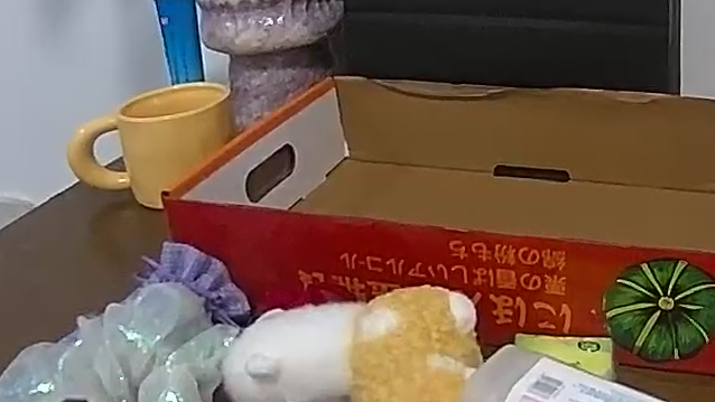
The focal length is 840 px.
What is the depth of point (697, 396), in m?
0.37
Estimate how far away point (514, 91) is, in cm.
60.0
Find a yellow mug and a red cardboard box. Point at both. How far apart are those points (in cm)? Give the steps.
Yellow mug: at (169, 129), depth ≈ 61.4 cm
Red cardboard box: at (600, 215), depth ≈ 55.6 cm
Difference in the image plane ≈ 31.5 cm
Depth difference = 61.4 − 55.6 = 5.8 cm
Distance = √(difference in the image plane² + depth difference²) = √(31.5² + 5.8²) = 32.0 cm
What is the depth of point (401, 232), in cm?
42.0
